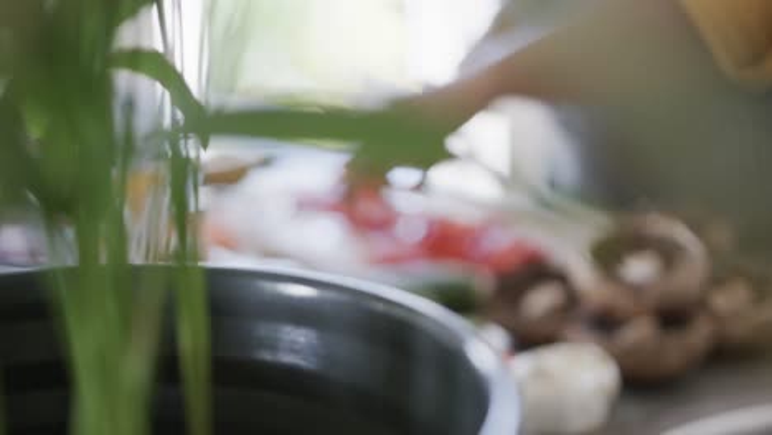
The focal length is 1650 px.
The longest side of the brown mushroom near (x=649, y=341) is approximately 6.2 cm.
